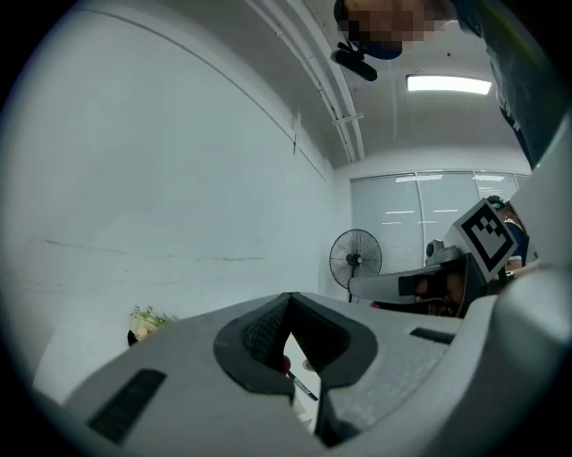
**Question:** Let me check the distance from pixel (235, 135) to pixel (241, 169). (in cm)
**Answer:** 21.3 cm.

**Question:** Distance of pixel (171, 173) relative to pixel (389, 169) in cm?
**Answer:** 261.5 cm.

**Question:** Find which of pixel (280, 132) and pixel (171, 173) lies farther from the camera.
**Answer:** Pixel (280, 132).

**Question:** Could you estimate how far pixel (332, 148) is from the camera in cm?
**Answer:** 239.1 cm.

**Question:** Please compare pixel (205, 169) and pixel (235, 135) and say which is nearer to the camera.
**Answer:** Pixel (205, 169).

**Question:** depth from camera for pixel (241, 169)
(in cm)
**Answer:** 72.5 cm.

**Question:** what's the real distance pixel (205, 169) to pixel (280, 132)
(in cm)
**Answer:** 80.3 cm.

